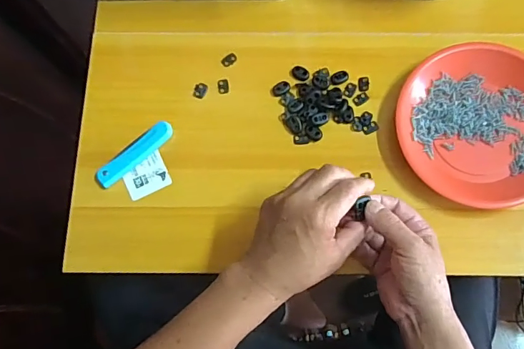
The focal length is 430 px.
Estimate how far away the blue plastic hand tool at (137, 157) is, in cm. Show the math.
Edge pixels: (98, 184), (171, 125)
Physical size across the view ~ 10.9 cm
Size in the image = sqrt((171 - 98)**2 + (184 - 125)**2) = 94 px
Depth = focal length * physical size / size in the image = 430 * 10.9 / 94 = 49.9 cm
